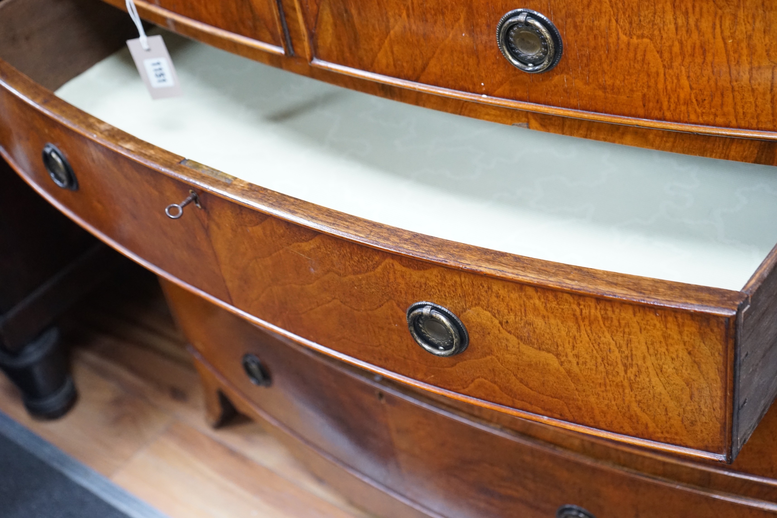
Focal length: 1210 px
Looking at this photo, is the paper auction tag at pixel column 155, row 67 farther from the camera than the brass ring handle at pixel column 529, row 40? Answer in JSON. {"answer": true}
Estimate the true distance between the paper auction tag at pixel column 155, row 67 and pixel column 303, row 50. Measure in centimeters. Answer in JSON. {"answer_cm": 22}
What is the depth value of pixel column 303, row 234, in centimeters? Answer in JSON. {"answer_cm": 94}
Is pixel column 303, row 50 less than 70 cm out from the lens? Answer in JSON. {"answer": false}
